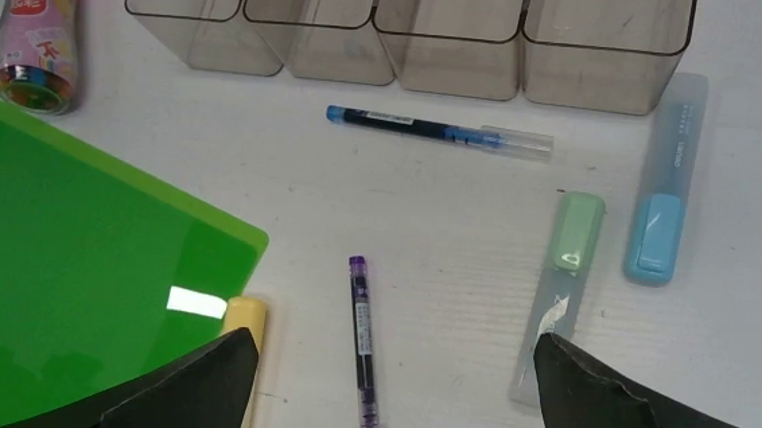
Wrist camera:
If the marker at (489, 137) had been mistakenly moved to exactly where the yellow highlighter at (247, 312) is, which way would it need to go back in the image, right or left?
Right
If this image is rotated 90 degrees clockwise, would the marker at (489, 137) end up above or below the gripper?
Below
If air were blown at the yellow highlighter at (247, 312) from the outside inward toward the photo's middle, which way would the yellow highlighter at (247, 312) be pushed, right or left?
Right
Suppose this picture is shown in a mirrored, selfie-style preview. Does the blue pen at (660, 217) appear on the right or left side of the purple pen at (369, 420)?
Left
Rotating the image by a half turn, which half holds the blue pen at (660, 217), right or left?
Left
